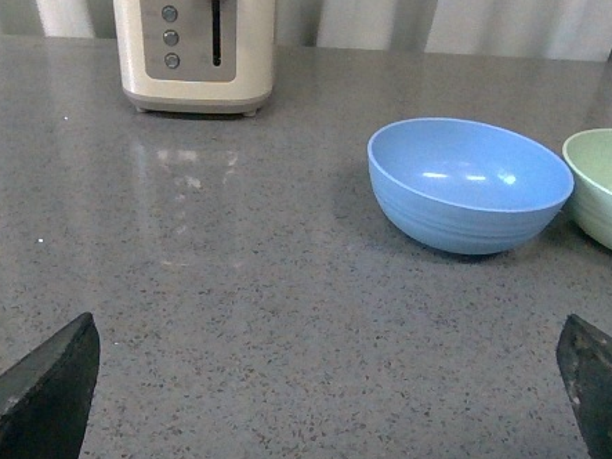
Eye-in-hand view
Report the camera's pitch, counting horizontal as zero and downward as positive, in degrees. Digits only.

33

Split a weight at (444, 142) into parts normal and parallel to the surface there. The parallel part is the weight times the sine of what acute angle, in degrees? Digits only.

72

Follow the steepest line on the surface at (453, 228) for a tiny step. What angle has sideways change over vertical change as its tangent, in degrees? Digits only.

17

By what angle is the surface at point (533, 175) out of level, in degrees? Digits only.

72

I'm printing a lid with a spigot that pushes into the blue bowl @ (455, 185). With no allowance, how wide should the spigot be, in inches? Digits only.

5.0

